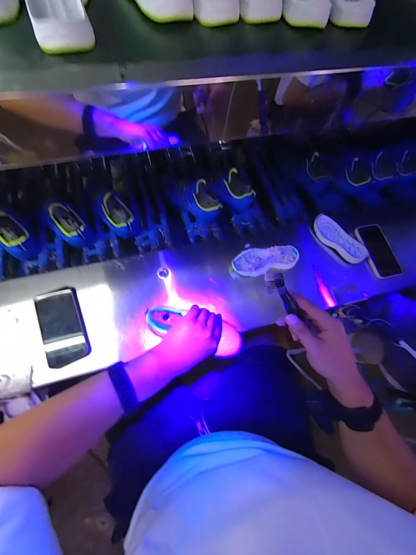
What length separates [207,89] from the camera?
19.46 inches

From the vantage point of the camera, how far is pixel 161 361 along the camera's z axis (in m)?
0.341

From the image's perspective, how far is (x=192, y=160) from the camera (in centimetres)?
71.4

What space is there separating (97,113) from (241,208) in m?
0.433

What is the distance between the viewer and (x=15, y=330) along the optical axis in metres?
0.457

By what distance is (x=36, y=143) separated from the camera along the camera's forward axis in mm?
735

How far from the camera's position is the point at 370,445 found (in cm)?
35.0

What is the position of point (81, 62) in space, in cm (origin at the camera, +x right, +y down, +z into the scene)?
(-17.2, -29.5, 28.5)

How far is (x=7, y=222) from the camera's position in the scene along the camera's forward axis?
490mm

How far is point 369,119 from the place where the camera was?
92.8 centimetres

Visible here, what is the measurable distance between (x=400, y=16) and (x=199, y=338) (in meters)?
0.831

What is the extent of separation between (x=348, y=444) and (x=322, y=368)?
0.156 metres

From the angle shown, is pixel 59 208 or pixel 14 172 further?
pixel 14 172

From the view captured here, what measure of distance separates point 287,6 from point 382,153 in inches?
22.75

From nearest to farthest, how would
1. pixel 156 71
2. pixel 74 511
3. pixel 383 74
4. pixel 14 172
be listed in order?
1. pixel 156 71
2. pixel 14 172
3. pixel 383 74
4. pixel 74 511

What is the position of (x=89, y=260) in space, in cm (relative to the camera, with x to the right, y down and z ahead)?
(-31.3, -4.7, 56.5)

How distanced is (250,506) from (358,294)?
49.5 centimetres

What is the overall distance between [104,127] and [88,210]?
0.708 ft

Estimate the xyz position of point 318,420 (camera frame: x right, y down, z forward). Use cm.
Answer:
(18.8, 24.0, 38.0)

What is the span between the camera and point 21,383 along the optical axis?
42.6cm

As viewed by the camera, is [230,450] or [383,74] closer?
[230,450]

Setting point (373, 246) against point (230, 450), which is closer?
point (230, 450)

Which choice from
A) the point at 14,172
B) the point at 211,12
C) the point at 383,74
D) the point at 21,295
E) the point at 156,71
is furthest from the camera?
the point at 383,74
